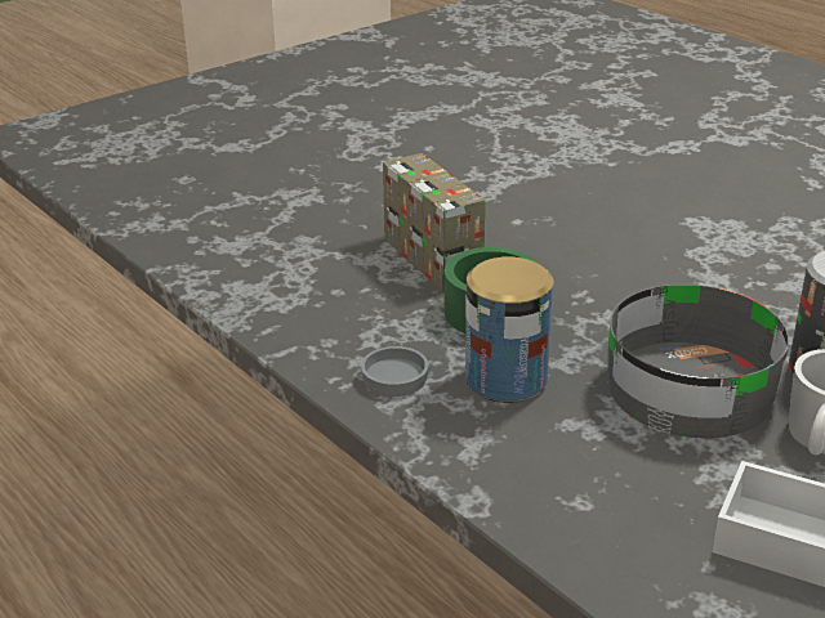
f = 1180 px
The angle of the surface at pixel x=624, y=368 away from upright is 1°.
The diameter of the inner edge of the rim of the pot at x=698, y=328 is 14.8 cm.
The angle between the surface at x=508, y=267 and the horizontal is 0°.
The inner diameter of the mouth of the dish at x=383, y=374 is 5.5 cm.
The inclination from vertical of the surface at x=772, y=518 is 90°.
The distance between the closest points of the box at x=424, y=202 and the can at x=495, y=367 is 12.8 cm.
